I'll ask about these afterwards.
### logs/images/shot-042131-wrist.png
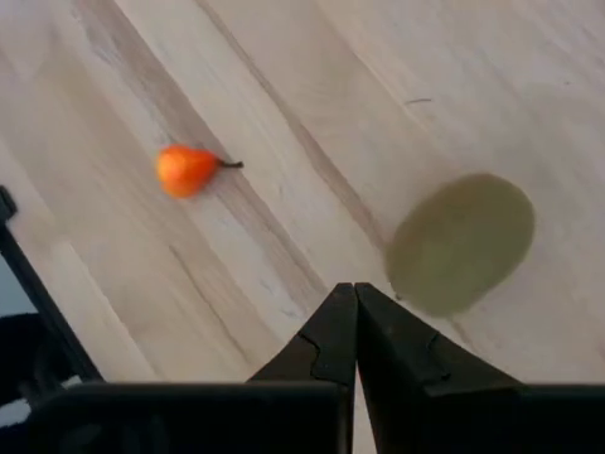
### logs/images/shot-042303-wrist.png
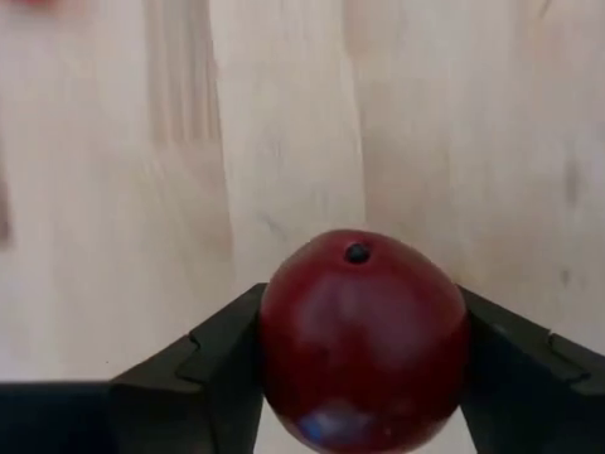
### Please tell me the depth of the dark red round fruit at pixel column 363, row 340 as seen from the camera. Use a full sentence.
The camera is 2.9 inches from the dark red round fruit at pixel column 363, row 340.

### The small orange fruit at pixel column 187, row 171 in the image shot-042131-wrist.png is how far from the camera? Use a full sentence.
The camera is 9.2 inches from the small orange fruit at pixel column 187, row 171 in the image shot-042131-wrist.png.

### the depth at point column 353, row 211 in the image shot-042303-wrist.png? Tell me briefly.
Close to 5.3 inches.

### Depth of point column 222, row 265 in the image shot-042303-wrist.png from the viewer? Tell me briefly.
5.8 inches, roughly.

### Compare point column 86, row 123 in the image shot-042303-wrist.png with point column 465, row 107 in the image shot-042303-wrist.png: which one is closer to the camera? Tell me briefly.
It's point column 465, row 107 in the image shot-042303-wrist.png.

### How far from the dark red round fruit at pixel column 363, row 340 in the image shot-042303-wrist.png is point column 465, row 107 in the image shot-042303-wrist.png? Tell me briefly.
That's roughly 3.4 inches.

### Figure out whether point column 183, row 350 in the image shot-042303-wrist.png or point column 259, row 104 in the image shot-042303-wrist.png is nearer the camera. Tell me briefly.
I'd say point column 183, row 350 in the image shot-042303-wrist.png.

